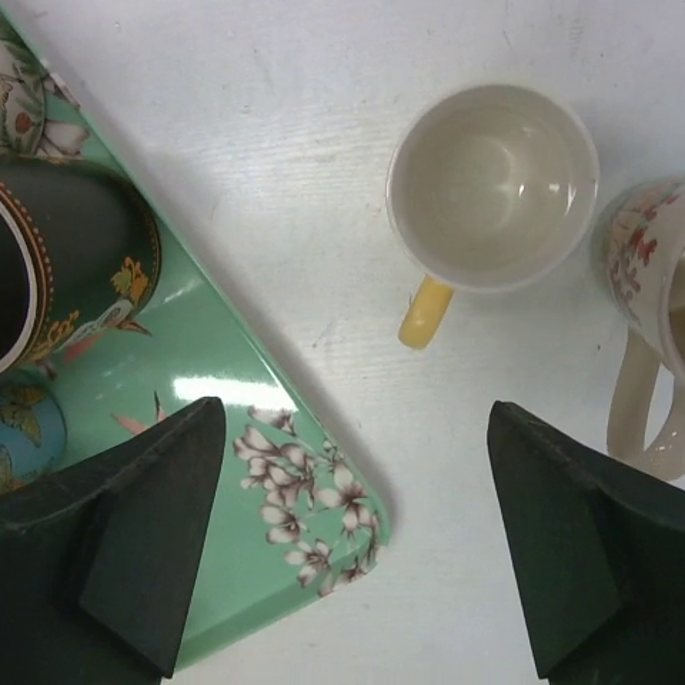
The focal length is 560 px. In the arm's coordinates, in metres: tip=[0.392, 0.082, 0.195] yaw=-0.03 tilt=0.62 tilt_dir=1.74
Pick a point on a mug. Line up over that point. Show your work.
Mug: at (491, 189)
Where the gripper would land: (404, 288)
Gap right in the picture ≈ 0.047 m
Gap up in the picture ≈ 0.057 m
Picture right, in the arm's axes = (cos(yaw), sin(yaw)) = (cos(-0.03), sin(-0.03)) = (1.000, -0.030)
Picture up, in the arm's axes = (-sin(yaw), cos(yaw)) = (0.030, 1.000)
Move = gap right × picture right + gap up × picture up = 0.047 × (1.000, -0.030) + 0.057 × (0.030, 1.000) = (0.049, 0.056) m
Target = tip + move = (0.392, 0.082) + (0.049, 0.056) = (0.441, 0.138) m
Distance to move = √(0.049² + 0.056²) = 0.074 m
Lined up before moving (within 0.02 m)? 0.074 ≥ 0.02, so no
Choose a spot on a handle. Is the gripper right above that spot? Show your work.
Handle: at (428, 307)
Where the gripper would land: (404, 288)
Gap right in the picture ≈ 0.017 m
Gap up in the picture ≈ 0.009 m (measured parallel to the ground, though from here the point appears below the landing spot)
Picture right, in the arm's axes = (cos(yaw), sin(yaw)) = (cos(-0.03), sin(-0.03)) = (1.000, -0.030)
Picture up, in the arm's axes = (-sin(yaw), cos(yaw)) = (0.030, 1.000)
Move = gap right × picture right + gap up × picture up = 0.017 × (1.000, -0.030) + 0.009 × (0.030, 1.000) = (0.017, 0.008) m
Target = tip + move = (0.392, 0.082) + (0.017, 0.008) = (0.409, 0.090) m
Distance to move = √(0.017² + 0.008²) = 0.019 m
Lined up (within 0.02 m)? 0.019 < 0.02, so yes
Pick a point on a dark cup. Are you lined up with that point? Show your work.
Dark cup: at (37, 250)
Where the gripper would land: (404, 288)
Gap right in the picture ≈ -0.152 m
Gap up in the picture ≈ 0.031 m
Picture right, in the arm's axes = (cos(yaw), sin(yaw)) = (cos(-0.03), sin(-0.03)) = (1.000, -0.030)
Picture up, in the arm's axes = (-sin(yaw), cos(yaw)) = (0.030, 1.000)
Move = gap right × picture right + gap up × picture up = -0.152 × (1.000, -0.030) + 0.031 × (0.030, 1.000) = (-0.151, 0.036) m
Target = tip + move = (0.392, 0.082) + (-0.151, 0.036) = (0.241, 0.118) m
Distance to move = √((-0.151)² + 0.036²) = 0.155 m
Lined up (within 0.02 m)? 0.155 ≥ 0.02, so no
